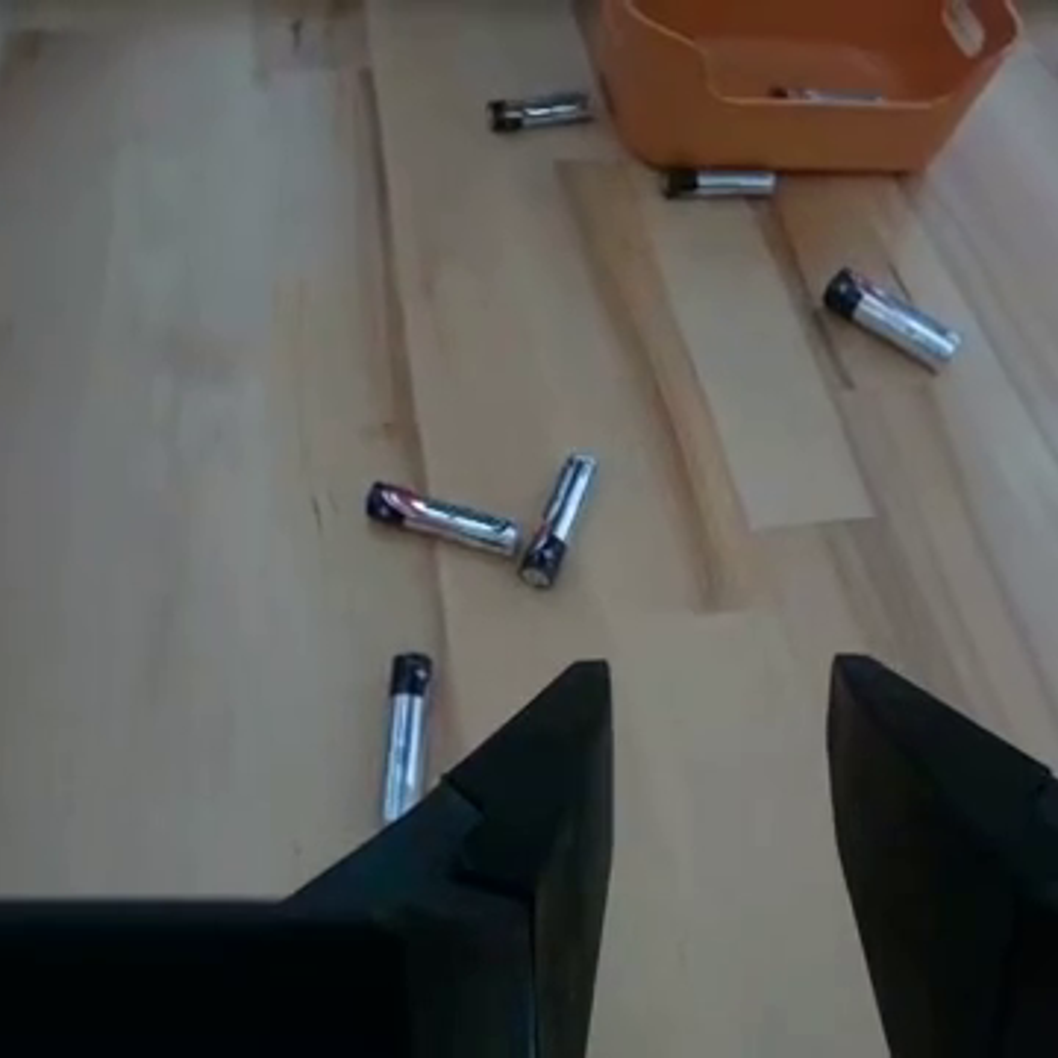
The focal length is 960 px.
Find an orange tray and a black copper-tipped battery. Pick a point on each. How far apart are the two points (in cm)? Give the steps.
Orange tray: pixel (700, 60), depth ~ 33.4 cm
Black copper-tipped battery: pixel (545, 556), depth ~ 26.4 cm
Offset across the image ~ 17.9 cm
Depth offset = 33.4 - 26.4 = 7.0 cm
Total distance = sqrt(offset across the image**2 + depth offset**2) = sqrt(17.9**2 + 7.0**2) = 19.2 cm
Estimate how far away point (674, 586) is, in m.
0.27
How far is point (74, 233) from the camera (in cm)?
31.6
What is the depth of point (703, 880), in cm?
23.0
